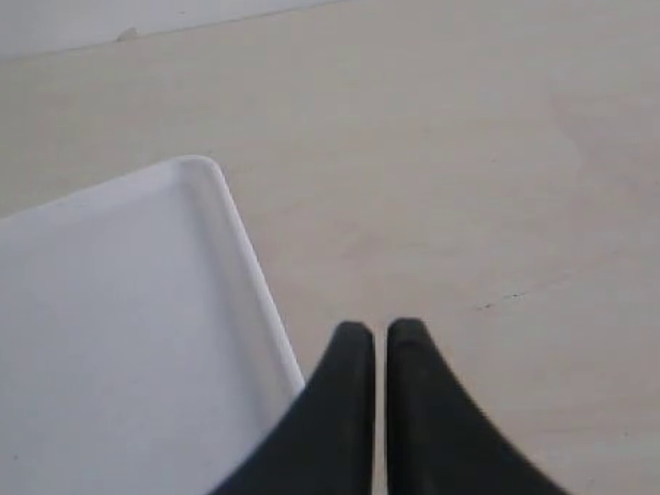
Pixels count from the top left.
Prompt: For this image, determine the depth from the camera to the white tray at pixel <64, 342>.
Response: About 39.1 centimeters.

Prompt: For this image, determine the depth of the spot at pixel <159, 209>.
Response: About 46.6 centimeters.

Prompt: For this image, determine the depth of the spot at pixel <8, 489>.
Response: About 33.1 centimeters.

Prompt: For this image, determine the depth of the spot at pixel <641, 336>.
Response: About 31.3 centimeters.

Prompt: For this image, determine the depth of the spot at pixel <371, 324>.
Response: About 35.0 centimeters.

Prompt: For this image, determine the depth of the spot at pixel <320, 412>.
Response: About 8.8 centimeters.

